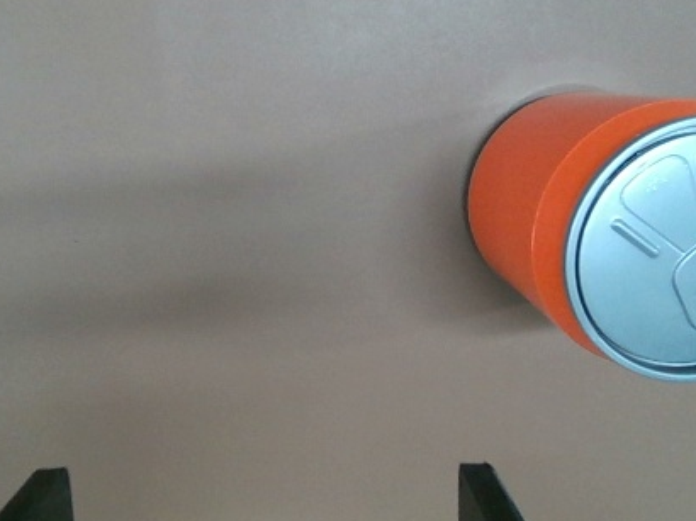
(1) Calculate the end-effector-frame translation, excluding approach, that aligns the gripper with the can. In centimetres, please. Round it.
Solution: Move the gripper 22 centimetres right and 4 centimetres up.
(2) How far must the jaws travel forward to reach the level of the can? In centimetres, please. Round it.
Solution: Roughly 22 centimetres ahead of the tips.
